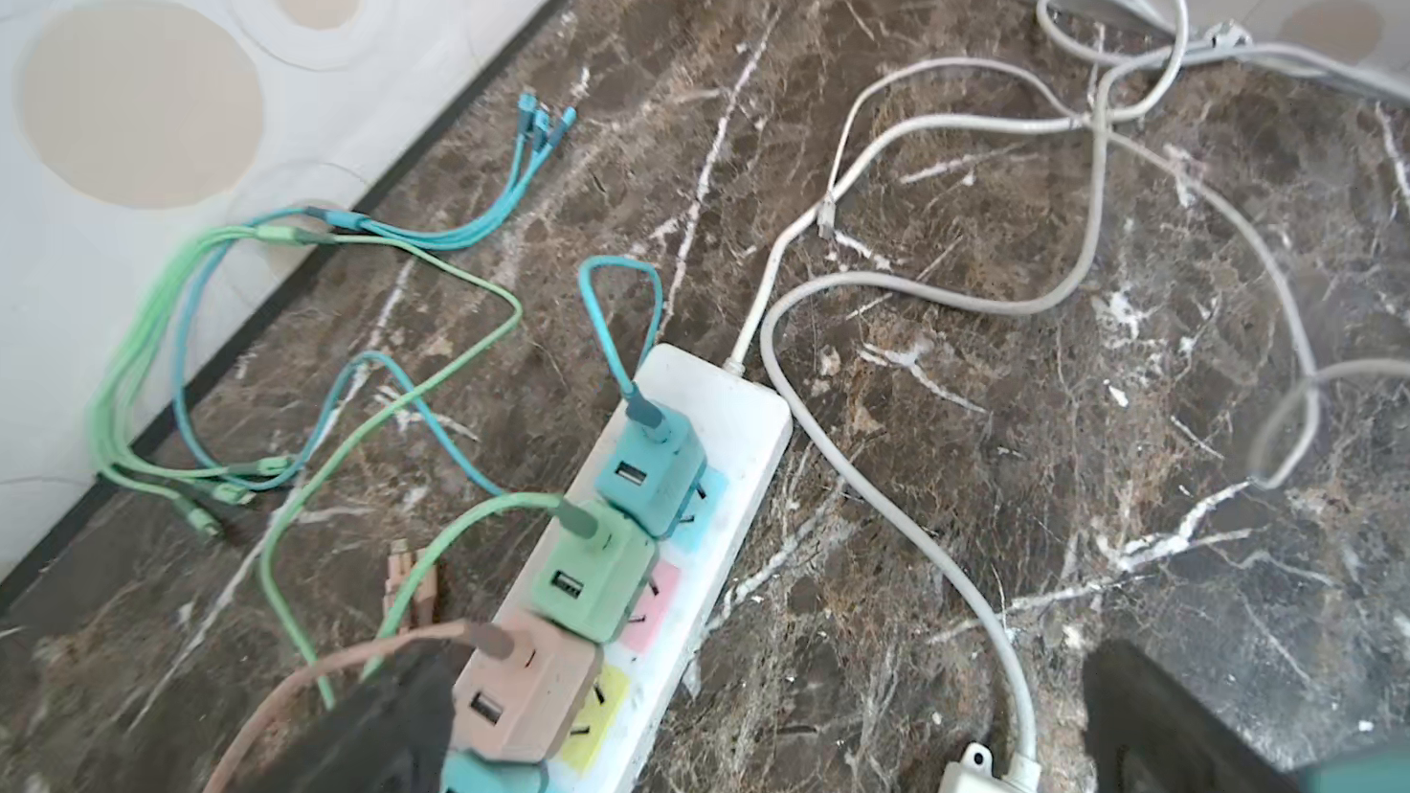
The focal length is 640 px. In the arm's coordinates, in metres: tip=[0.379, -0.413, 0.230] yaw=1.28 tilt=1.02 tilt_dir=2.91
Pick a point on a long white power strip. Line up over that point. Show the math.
Long white power strip: at (735, 410)
Spot straight below the gripper: (810, 714)
Offset right in the image ≈ -0.029 m
Offset up in the image ≈ 0.115 m
Image right, in the arm's axes = (cos(yaw), sin(yaw)) = (cos(1.28), sin(1.28)) = (0.287, 0.958)
Image up, in the arm's axes = (-sin(yaw), cos(yaw)) = (-0.958, 0.287)
Move = offset right * image right + offset up * image up = -0.029 * (0.287, 0.958) + 0.115 * (-0.958, 0.287) = (-0.118, 0.005) m
New position = tip + move = (0.379, -0.413) + (-0.118, 0.005) = (0.261, -0.408) m
Distance to move = sqrt((-0.118)^2 + 0.005^2) = 0.118 m
Lined up to begin with (within 0.02 m)? 0.118 >= 0.02, so no
